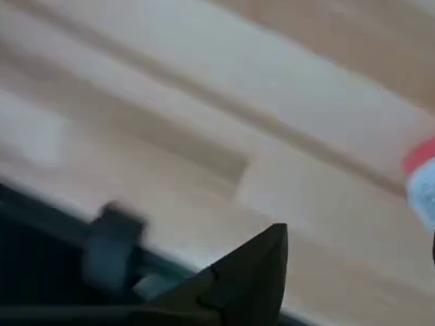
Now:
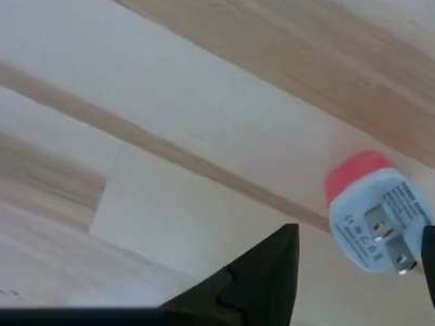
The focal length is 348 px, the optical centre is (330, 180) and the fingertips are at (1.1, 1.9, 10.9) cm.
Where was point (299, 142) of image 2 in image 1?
[385, 125]
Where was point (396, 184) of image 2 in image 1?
out of view
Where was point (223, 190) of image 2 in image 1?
[328, 167]
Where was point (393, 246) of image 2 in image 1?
out of view
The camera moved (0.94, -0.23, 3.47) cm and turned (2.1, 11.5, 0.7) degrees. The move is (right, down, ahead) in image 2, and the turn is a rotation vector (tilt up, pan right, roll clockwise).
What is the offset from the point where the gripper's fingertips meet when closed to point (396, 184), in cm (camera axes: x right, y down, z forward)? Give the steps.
In image 1: out of view, so can't triangulate
Depth by eye ≈ 10.8 cm
Right of the camera = (x - centre x) · depth / focal length = (396 - 330) · 10.8 / 348 = 2.0 cm
Down from the camera = (y - centre y) · depth / focal length = (184 - 180) · 10.8 / 348 = 0.1 cm
Offset = (right, down, depth) - fingertips = (2.0, 0.1, 10.8) - (1.1, 1.9, 10.9) = (0.9, -1.8, -0.1) cm
If I closed now, would that point be between the fingertips? maybe
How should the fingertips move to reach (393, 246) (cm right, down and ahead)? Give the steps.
In image 1: out of view, so can't triangulate
Depth by eye ≈ 11.3 cm
Right of the camera = (x - centre x) · depth / focal length = (393 - 330) · 11.3 / 348 = 2.0 cm
Down from the camera = (y - centre y) · depth / focal length = (246 - 180) · 11.3 / 348 = 2.1 cm
Offset = (right, down, depth) - fingertips = (2.0, 2.1, 11.3) - (1.1, 1.9, 10.9) = (0.9, 0.2, 0.4) cm
If I closed now, would that point be between the fingertips? yes
